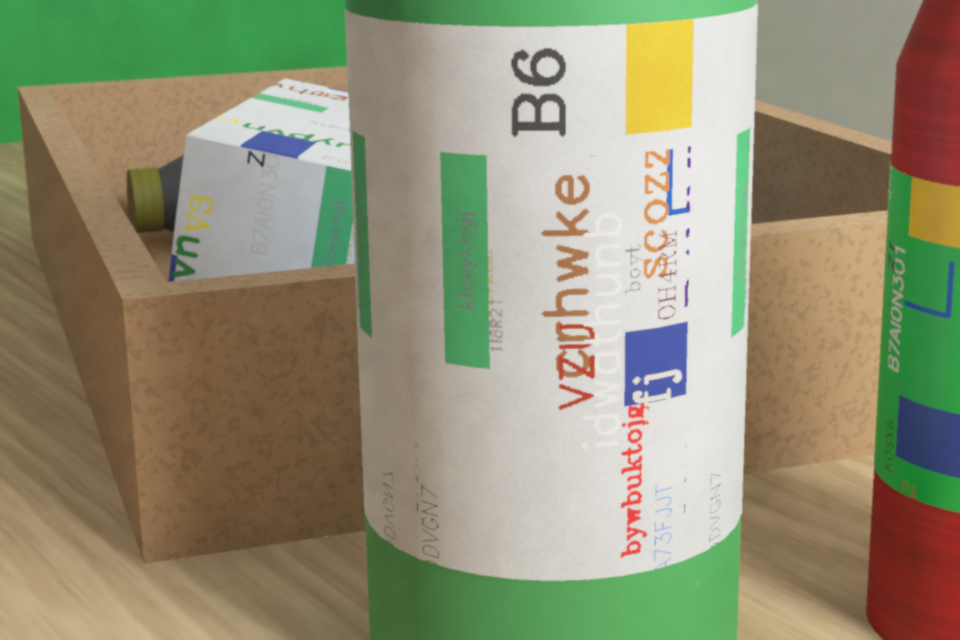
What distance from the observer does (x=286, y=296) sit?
0.45 meters

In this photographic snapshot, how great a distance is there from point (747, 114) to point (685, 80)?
26 millimetres

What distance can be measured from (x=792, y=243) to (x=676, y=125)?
175 millimetres

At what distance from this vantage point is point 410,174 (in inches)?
13.20

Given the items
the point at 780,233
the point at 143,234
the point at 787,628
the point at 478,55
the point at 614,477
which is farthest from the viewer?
the point at 143,234

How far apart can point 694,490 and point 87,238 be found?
24.0 centimetres

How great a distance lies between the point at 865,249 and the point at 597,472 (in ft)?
0.63

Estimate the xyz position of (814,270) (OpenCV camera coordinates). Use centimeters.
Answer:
(10.0, -1.5, 49.8)

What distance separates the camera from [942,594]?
0.39m

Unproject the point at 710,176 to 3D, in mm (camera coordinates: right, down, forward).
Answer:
(47, -29, 337)

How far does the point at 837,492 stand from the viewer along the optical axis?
0.49 m

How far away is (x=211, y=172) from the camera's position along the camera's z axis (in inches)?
22.96

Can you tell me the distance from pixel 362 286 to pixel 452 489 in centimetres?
4.9

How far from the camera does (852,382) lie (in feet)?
1.68

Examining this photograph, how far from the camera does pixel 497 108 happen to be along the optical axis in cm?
32.2

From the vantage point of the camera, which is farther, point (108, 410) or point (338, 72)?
point (338, 72)

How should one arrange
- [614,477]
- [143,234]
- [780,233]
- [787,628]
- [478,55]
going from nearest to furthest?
[478,55]
[614,477]
[787,628]
[780,233]
[143,234]

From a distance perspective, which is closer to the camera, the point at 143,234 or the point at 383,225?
the point at 383,225

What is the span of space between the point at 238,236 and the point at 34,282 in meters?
0.19

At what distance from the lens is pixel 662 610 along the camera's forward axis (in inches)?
14.06

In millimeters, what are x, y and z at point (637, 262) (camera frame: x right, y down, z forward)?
(31, -11, 332)

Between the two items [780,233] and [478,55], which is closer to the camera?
[478,55]

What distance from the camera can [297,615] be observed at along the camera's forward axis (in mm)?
423
